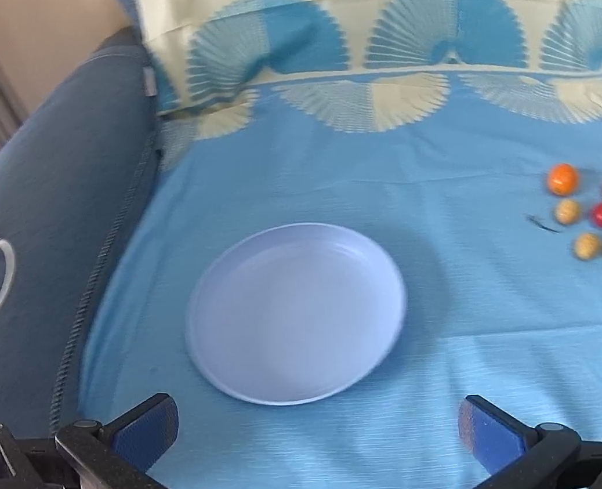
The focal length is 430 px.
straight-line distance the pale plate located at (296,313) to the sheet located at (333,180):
19.6 cm
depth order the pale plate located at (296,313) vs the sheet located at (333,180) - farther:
the sheet
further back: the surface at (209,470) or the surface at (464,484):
the surface at (209,470)
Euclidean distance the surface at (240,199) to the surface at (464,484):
40.3 cm
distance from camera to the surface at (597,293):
34.5 cm
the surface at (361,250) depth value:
41.9 cm
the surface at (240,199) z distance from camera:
53.2 cm
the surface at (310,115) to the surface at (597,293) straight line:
44.2 cm
